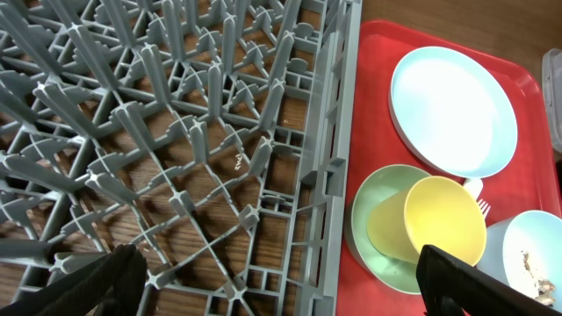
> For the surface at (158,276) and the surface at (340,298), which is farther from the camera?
The surface at (340,298).
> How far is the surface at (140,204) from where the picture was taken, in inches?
Approximately 10.4 inches.
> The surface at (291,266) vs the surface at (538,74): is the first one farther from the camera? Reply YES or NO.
NO.
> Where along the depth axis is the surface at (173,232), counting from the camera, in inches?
Approximately 10.3 inches.
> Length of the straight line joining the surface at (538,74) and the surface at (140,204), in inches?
Approximately 23.6 inches.
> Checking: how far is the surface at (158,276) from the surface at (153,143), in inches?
Approximately 4.6 inches.
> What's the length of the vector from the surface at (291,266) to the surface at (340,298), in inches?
Approximately 2.3 inches.
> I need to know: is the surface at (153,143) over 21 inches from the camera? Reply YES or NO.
NO.
